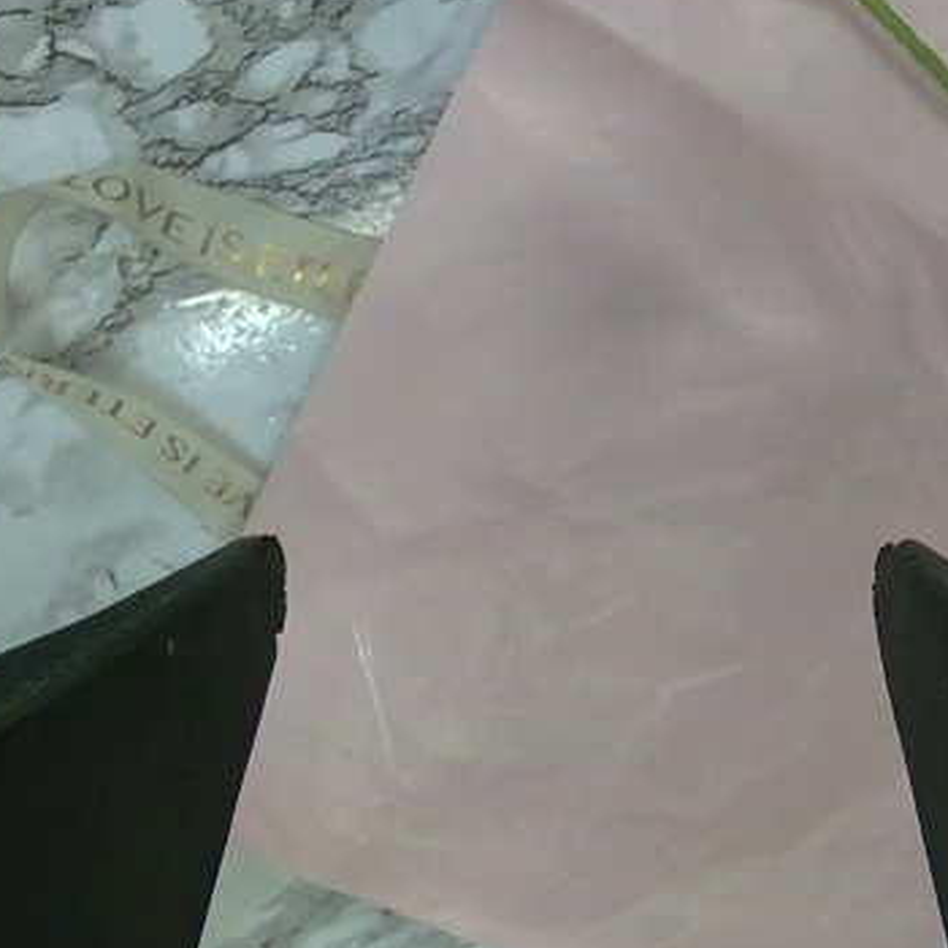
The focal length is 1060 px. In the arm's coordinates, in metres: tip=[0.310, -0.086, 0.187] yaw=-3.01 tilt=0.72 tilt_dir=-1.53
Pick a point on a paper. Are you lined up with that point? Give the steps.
Paper: pixel (711, 323)
Spot straight below the gripper: (556, 406)
Error right in the image ≈ 0.045 m
Error up in the image ≈ 0.023 m
Image right, in the arm's axes = (cos(yaw), sin(yaw)) = (cos(-3.01), sin(-3.01)) = (-0.991, -0.131)
Image up, in the arm's axes = (-sin(yaw), cos(yaw)) = (0.131, -0.991)
Move = error right × image right + error up × image up = 0.045 × (-0.991, -0.131) + 0.023 × (0.131, -0.991) = (-0.042, -0.029) m
Target = tip + move = (0.310, -0.086) + (-0.042, -0.029) = (0.268, -0.115) m
Length of the move = √((-0.042)² + (-0.029)²) = 0.051 m
Lined up (within 0.02 m)? 0.051 ≥ 0.02, so no
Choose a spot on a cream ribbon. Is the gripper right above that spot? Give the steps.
Cream ribbon: pixel (307, 266)
Spot straight below the gripper: (556, 406)
Error right in the image ≈ -0.070 m
Error up in the image ≈ 0.041 m
Image right, in the arm's axes = (cos(yaw), sin(yaw)) = (cos(-3.01), sin(-3.01)) = (-0.991, -0.131)
Image up, in the arm's axes = (-sin(yaw), cos(yaw)) = (0.131, -0.991)
Move = error right × image right + error up × image up = -0.070 × (-0.991, -0.131) + 0.041 × (0.131, -0.991) = (0.075, -0.031) m
Target = tip + move = (0.310, -0.086) + (0.075, -0.031) = (0.385, -0.117) m
Length of the move = √(0.075² + (-0.031)²) = 0.081 m
Lined up (within 0.02 m)? 0.081 ≥ 0.02, so no
